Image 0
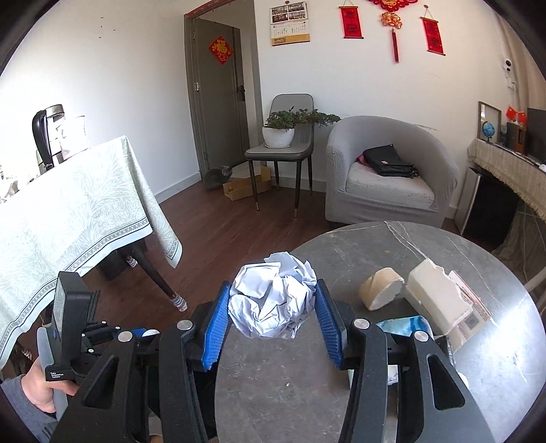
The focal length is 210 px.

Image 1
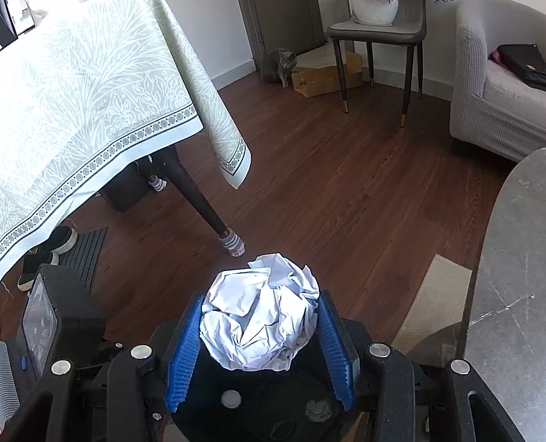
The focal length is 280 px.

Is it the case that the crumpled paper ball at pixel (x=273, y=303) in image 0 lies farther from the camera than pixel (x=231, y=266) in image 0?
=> No
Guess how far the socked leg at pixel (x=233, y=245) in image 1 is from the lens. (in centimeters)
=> 78.2 cm
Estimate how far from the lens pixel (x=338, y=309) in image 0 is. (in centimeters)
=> 8.6 cm
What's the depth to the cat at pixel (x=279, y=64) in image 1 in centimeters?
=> 157.5 cm
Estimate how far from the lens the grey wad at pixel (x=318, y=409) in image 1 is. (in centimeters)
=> 46.6 cm
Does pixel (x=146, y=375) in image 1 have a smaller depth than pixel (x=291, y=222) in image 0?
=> Yes
